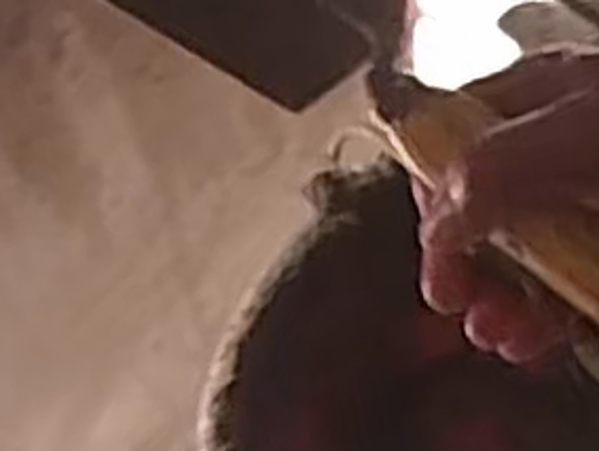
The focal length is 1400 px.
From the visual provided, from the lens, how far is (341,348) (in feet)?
2.565

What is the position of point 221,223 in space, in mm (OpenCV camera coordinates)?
(-97, -3, 1765)

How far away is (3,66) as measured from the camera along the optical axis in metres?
1.170

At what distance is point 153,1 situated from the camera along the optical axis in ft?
1.562

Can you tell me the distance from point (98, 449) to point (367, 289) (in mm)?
1235

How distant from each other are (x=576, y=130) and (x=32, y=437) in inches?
56.08

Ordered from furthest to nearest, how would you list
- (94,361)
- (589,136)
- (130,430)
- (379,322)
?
(130,430)
(94,361)
(379,322)
(589,136)

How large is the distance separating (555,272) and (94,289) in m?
1.238

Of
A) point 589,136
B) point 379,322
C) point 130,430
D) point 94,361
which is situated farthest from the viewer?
point 130,430

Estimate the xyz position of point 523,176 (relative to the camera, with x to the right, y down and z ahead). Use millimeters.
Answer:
(66, -14, 408)

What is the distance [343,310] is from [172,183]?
2.768 feet

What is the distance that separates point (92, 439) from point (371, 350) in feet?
3.906

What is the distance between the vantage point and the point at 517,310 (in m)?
0.465

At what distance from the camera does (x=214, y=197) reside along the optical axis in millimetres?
1699

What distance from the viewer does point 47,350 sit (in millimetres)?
1629

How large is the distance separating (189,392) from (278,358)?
1.257 meters

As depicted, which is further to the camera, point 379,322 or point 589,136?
point 379,322

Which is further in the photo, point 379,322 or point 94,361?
point 94,361

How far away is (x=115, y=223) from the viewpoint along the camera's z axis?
1560 mm

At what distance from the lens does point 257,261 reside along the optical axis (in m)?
1.880

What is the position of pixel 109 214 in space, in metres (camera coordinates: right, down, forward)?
(-0.204, -0.012, 1.534)

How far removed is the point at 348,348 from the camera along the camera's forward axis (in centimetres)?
78.1

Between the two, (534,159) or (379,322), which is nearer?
(534,159)
